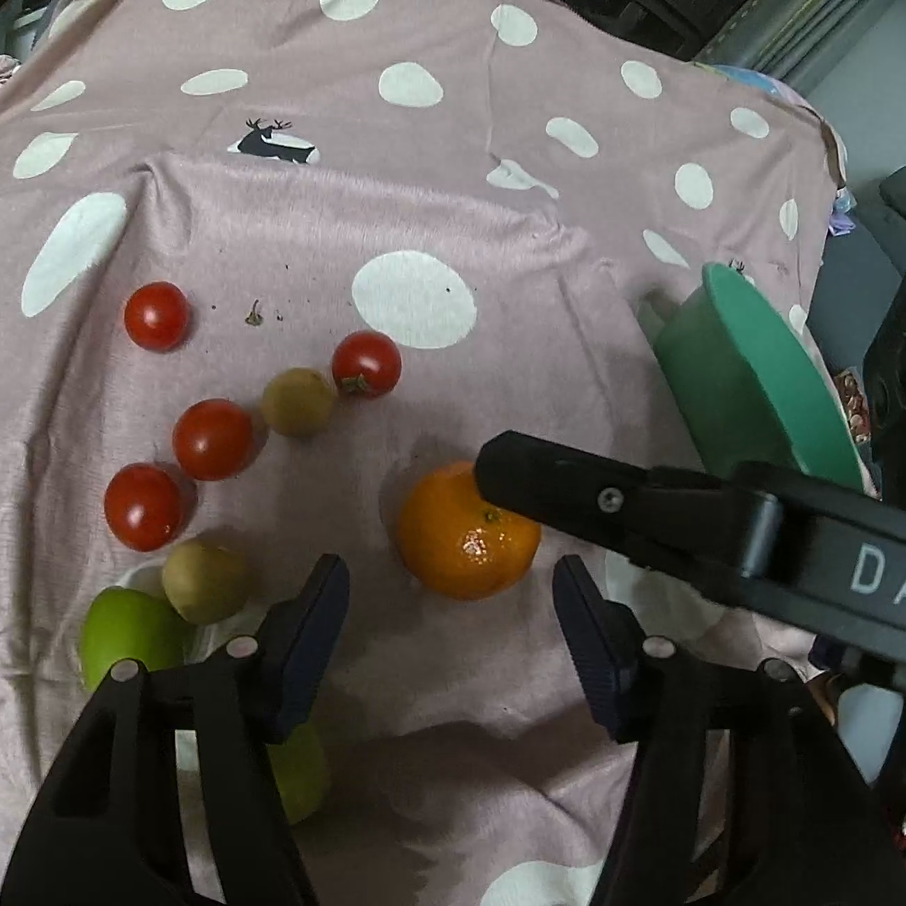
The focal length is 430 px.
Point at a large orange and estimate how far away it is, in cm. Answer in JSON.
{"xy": [465, 548], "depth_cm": 11.9}
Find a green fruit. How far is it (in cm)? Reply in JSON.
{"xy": [206, 583], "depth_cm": 10.0}
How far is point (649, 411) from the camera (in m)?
0.201
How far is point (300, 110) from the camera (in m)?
0.255
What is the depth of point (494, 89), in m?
0.336
